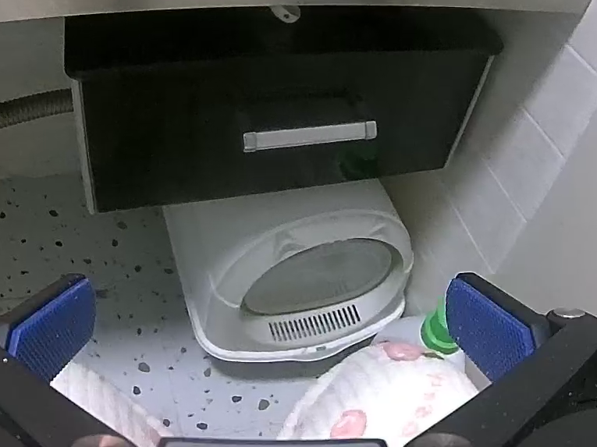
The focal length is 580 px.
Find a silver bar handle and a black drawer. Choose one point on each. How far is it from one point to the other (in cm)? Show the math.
Silver bar handle: at (358, 129), depth ≈ 63.4 cm
Black drawer: at (215, 101), depth ≈ 58.8 cm
Offset in the image plane ≈ 15.4 cm
Depth offset = 63.4 - 58.8 = 4.6 cm
Total distance = sqrt(offset in the image plane^2 + depth offset^2) = sqrt(15.4^2 + 4.6^2) = 16.1 cm
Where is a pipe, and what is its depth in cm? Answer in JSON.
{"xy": [46, 104], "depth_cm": 83.8}
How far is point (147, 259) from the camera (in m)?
1.04
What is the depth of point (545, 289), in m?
0.57
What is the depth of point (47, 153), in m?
1.14
